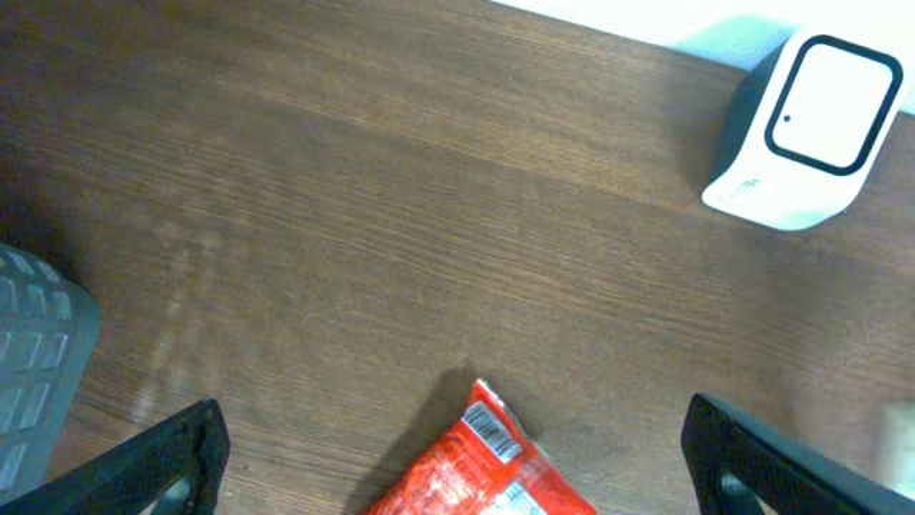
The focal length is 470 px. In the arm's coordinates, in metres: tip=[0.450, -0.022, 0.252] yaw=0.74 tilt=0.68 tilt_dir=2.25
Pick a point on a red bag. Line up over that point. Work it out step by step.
Red bag: at (483, 472)
Where the gripper would land: (440, 379)
Error right in the image ~ 0.028 m
Error up in the image ~ -0.057 m
Image right, in the arm's axes = (cos(yaw), sin(yaw)) = (cos(0.74), sin(0.74)) = (0.738, 0.674)
Image up, in the arm's axes = (-sin(yaw), cos(yaw)) = (-0.674, 0.738)
Move = error right * image right + error up * image up = 0.028 * (0.738, 0.674) + (-0.057) * (-0.674, 0.738) = (0.059, -0.023) m
New position = tip + move = (0.450, -0.022) + (0.059, -0.023) = (0.509, -0.045) m
Length of the move = sqrt(0.059**2 + (-0.023)**2) = 0.063 m
Lined up to begin with (within 0.02 m)? 0.063 >= 0.02, so no
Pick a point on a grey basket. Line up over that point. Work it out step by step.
Grey basket: at (49, 312)
Where the gripper would land: (440, 379)
Error right in the image ~ -0.245 m
Error up in the image ~ 0.039 m
Image right, in the arm's axes = (cos(yaw), sin(yaw)) = (cos(0.74), sin(0.74)) = (0.738, 0.674)
Image up, in the arm's axes = (-sin(yaw), cos(yaw)) = (-0.674, 0.738)
Move = error right * image right + error up * image up = -0.245 * (0.738, 0.674) + 0.039 * (-0.674, 0.738) = (-0.207, -0.136) m
New position = tip + move = (0.450, -0.022) + (-0.207, -0.136) = (0.243, -0.158) m
Length of the move = sqrt((-0.207)**2 + (-0.136)**2) = 0.248 m
Lined up to begin with (within 0.02 m)? 0.248 >= 0.02, so no
